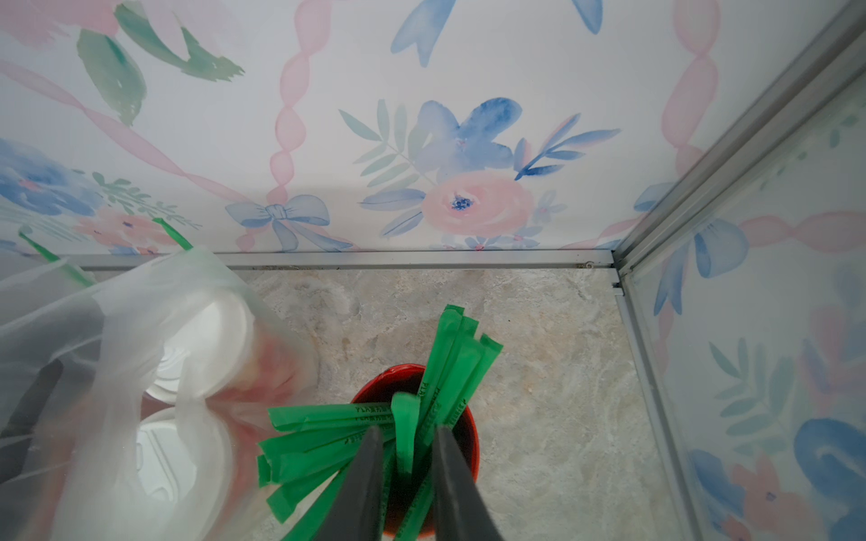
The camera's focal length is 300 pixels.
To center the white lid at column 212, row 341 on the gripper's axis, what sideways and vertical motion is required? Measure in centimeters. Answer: left: 15.7 cm, down: 6.2 cm
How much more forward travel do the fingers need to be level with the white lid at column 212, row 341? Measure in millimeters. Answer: around 123 mm
